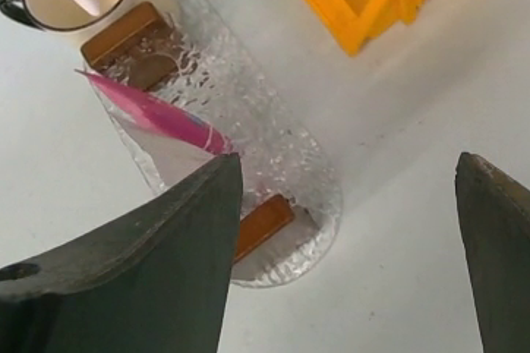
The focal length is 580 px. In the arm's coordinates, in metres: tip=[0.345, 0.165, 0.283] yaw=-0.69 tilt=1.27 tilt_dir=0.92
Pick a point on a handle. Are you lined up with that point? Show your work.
Handle: pixel (12, 9)
Spot straight below the gripper: (403, 267)
Error right in the picture: about -0.284 m
Error up in the picture: about 0.183 m
Picture right, in the arm's axes = (cos(yaw), sin(yaw)) = (cos(-0.69), sin(-0.69)) = (0.771, -0.637)
Picture up, in the arm's axes = (-sin(yaw), cos(yaw)) = (0.637, 0.771)
Move = error right * picture right + error up * picture up = -0.284 * (0.771, -0.637) + 0.183 * (0.637, 0.771) = (-0.102, 0.322) m
Target = tip + move = (0.345, 0.165) + (-0.102, 0.322) = (0.243, 0.487) m
Distance to move = sqrt((-0.102)^2 + 0.322^2) = 0.338 m
Lined up (within 0.02 m)? 0.338 >= 0.02, so no
